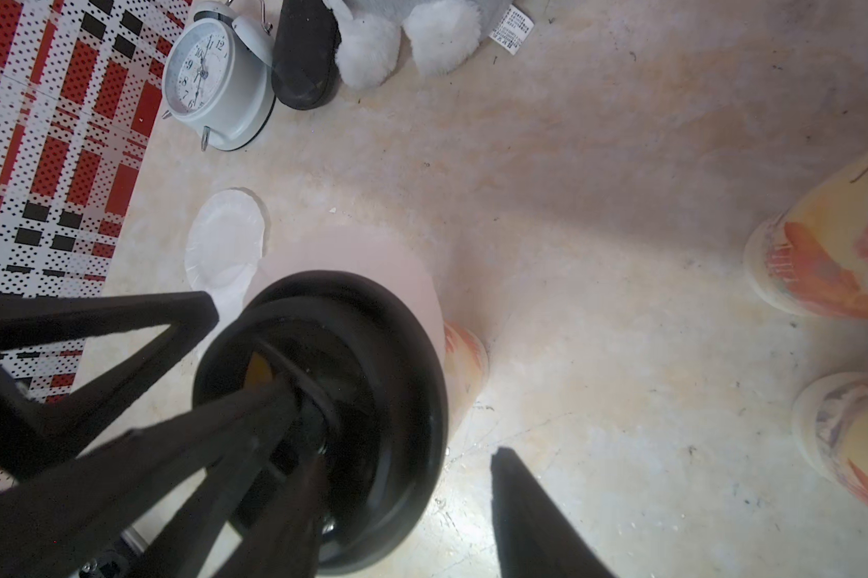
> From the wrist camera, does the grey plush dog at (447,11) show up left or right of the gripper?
right
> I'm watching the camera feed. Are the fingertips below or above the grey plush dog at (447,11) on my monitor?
below
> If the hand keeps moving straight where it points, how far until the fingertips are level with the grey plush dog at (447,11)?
about 24.9 centimeters
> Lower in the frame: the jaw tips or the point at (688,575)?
the point at (688,575)
